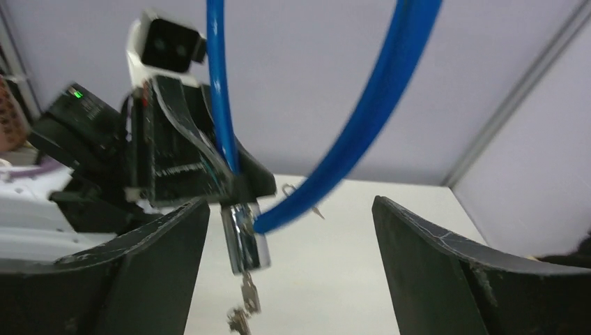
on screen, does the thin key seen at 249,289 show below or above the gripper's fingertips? below
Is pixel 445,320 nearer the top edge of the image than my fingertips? no
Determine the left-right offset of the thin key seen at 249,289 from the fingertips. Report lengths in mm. left: 25 mm
